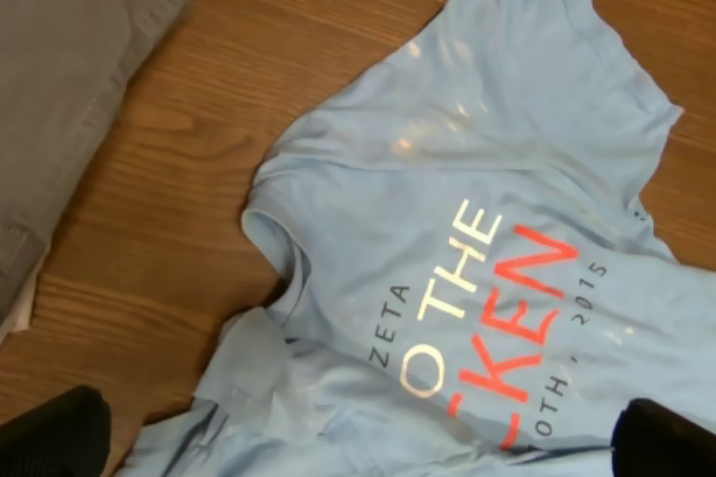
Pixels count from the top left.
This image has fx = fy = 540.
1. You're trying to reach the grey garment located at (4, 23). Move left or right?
Left.
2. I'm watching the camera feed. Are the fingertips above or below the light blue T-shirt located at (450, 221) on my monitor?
Below.
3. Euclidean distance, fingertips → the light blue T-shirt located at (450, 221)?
29.5 cm.
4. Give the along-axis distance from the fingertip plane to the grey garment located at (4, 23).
21.1 cm.
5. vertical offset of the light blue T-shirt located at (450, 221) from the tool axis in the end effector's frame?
Down 9.1 cm.
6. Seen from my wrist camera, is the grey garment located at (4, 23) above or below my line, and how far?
Up 4.8 cm.
